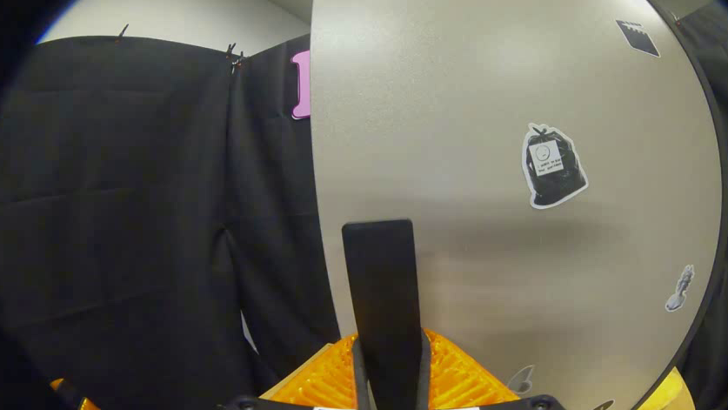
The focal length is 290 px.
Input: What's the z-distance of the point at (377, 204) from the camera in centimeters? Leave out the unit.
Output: 15.9
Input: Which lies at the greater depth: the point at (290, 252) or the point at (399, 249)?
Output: point at (290, 252)
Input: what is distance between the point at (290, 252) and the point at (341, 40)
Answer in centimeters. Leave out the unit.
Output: 82.0
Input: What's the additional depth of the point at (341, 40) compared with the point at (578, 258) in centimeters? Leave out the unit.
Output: 3.7
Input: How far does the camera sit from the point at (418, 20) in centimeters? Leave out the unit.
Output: 14.9
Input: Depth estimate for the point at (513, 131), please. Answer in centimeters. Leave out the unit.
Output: 13.7
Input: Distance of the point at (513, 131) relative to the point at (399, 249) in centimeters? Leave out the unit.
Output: 9.8
